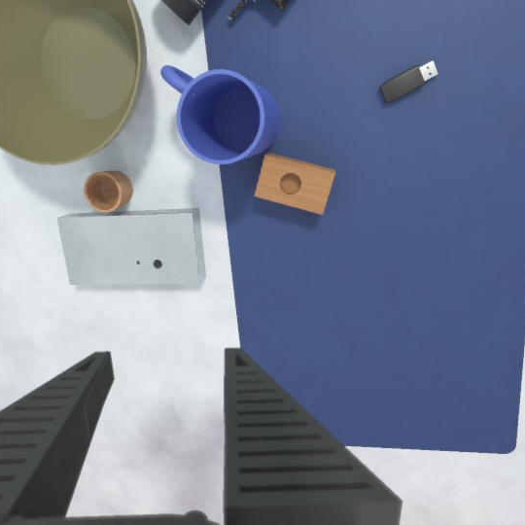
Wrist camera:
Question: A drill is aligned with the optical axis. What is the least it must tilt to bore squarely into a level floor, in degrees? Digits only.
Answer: 19

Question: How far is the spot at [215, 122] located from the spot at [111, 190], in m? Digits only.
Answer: 0.133

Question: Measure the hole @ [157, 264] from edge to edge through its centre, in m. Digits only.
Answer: 0.010

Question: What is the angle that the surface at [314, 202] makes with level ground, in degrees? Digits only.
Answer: 0

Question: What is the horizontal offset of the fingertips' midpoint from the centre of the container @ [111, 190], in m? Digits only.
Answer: 0.164

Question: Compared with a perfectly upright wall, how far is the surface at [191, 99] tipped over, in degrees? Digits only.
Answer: 0

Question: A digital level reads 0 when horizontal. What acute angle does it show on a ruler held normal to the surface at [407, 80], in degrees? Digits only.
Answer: 90

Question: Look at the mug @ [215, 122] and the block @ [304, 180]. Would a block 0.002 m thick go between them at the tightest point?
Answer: yes

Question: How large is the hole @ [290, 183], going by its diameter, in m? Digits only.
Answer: 0.019

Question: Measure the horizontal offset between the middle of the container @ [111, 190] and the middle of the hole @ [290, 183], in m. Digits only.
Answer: 0.186

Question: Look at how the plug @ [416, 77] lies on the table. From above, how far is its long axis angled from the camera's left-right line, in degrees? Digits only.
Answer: 26

